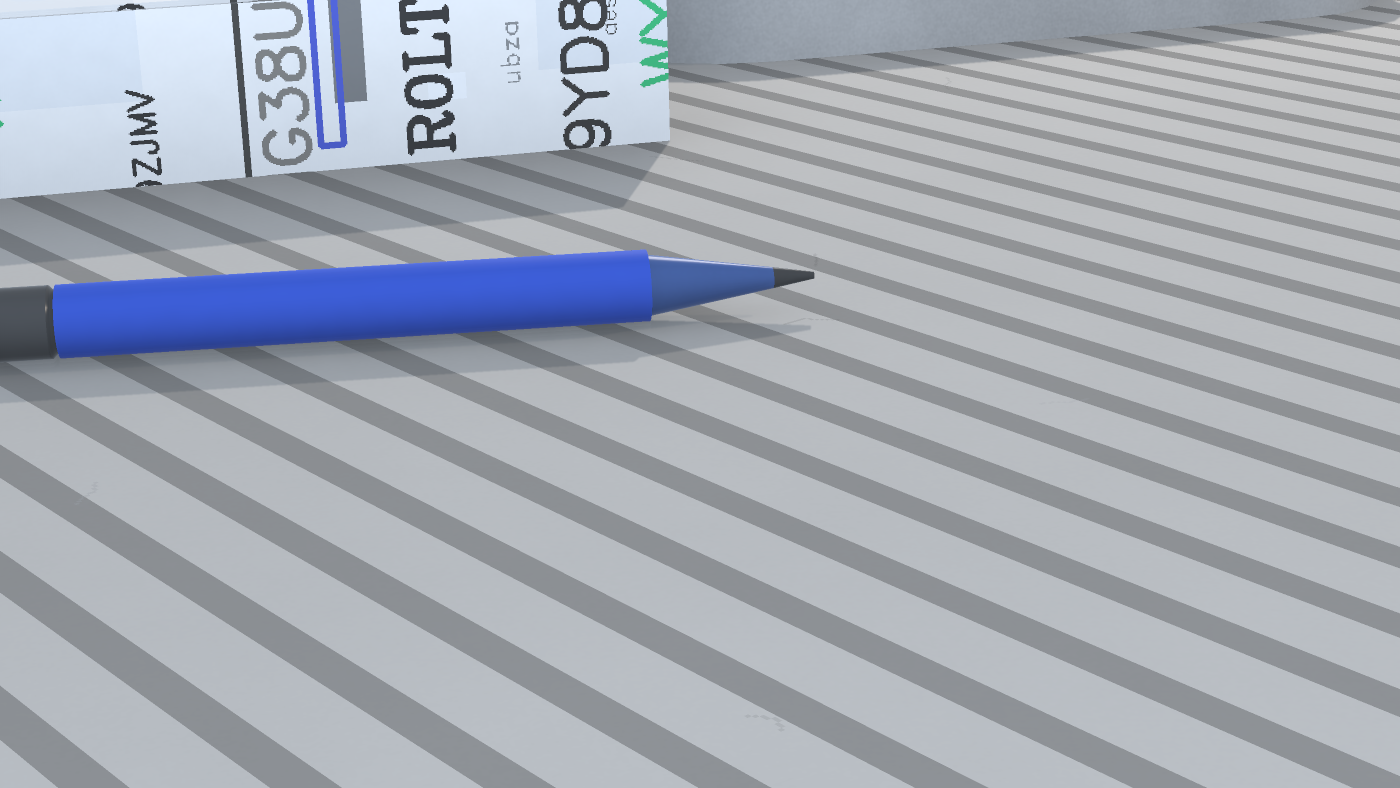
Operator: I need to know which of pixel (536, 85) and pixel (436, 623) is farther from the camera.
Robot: Pixel (536, 85).
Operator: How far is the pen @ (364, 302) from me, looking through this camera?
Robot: 12.9 inches.
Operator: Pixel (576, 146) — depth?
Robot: 17.1 inches.
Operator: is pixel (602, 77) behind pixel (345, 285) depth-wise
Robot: Yep.
